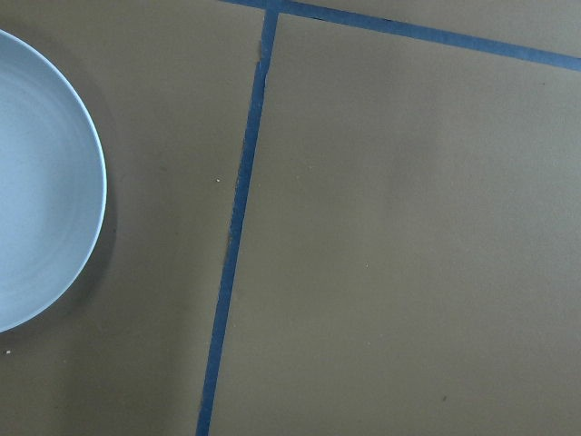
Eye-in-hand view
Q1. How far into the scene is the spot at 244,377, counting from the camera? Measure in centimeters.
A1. It's about 34.2 centimeters away.

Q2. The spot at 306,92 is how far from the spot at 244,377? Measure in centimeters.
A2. approx 23.4 centimeters

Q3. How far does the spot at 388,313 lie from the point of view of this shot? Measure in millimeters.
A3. It's about 344 millimeters away.

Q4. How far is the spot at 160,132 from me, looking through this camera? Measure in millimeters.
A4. The spot at 160,132 sits about 325 millimeters away.

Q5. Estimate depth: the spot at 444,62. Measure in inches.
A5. That's 13.0 inches.

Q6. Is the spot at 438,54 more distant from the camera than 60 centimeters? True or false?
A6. false

